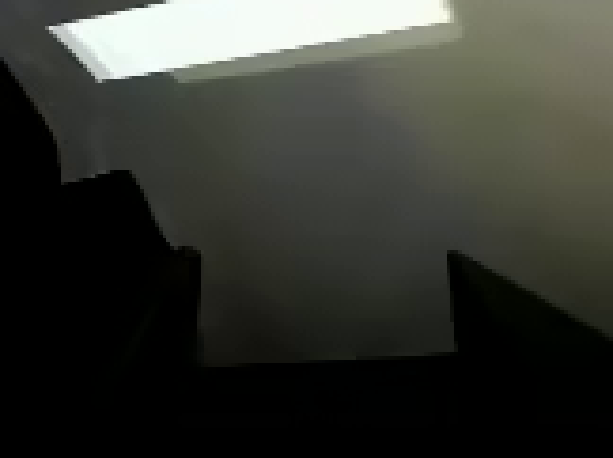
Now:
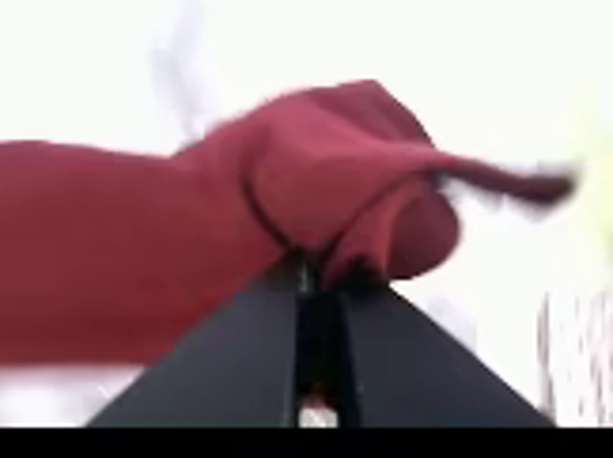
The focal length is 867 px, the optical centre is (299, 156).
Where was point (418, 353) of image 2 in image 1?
on the gripper
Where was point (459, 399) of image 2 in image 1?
on the gripper
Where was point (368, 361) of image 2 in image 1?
on the gripper
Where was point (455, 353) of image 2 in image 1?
on the gripper
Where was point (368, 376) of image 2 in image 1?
on the gripper
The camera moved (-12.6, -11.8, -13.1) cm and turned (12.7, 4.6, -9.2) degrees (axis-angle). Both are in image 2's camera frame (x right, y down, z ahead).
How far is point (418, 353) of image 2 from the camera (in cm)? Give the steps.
In image 1: it moves with the camera, so can't triangulate
Depth ≈ 11.9 cm
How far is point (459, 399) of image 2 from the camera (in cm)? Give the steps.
In image 1: it moves with the camera, so can't triangulate
Depth ≈ 10.6 cm
